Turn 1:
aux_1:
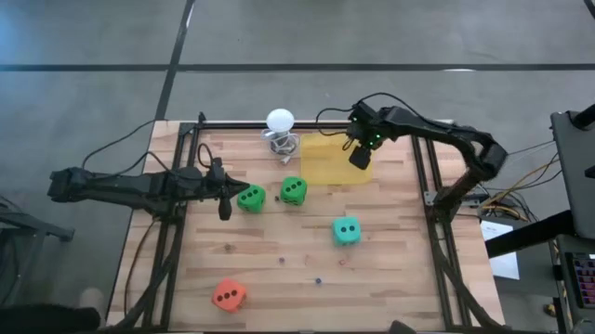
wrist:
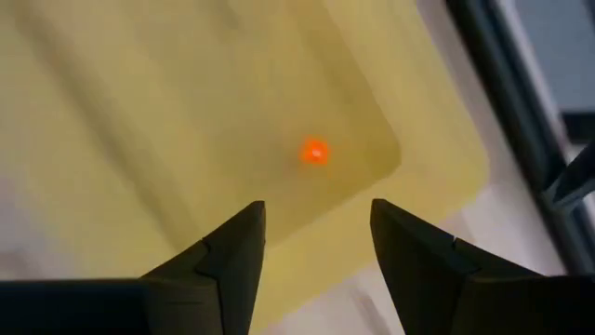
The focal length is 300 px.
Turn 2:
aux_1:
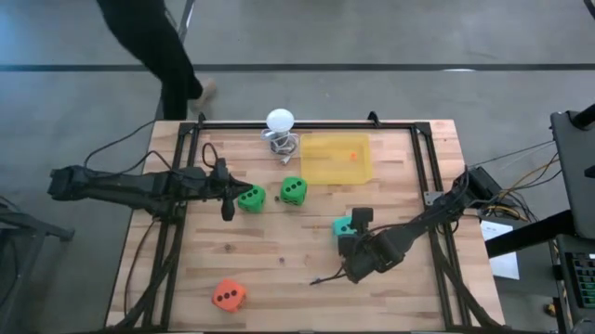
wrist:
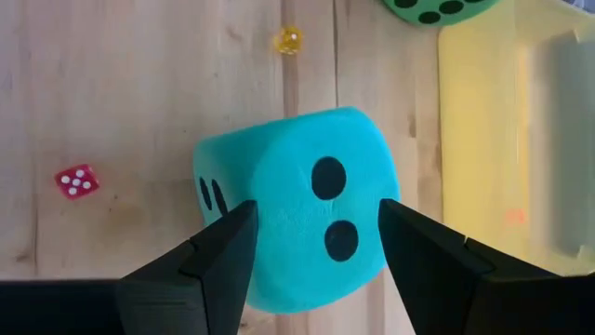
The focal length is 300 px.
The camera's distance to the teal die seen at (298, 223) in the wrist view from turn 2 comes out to 12.2cm.
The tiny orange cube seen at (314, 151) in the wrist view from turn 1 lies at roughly 21.3cm from the camera.
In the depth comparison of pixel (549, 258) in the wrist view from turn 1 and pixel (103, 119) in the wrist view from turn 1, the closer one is pixel (103, 119) in the wrist view from turn 1.
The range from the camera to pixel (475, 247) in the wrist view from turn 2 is 7.1cm.
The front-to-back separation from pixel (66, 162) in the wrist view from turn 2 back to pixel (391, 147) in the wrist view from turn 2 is 10.9cm.
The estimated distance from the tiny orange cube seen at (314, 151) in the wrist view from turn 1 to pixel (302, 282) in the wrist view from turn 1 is 9.5cm.
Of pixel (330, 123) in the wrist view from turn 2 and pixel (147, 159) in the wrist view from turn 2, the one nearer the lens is pixel (330, 123) in the wrist view from turn 2.
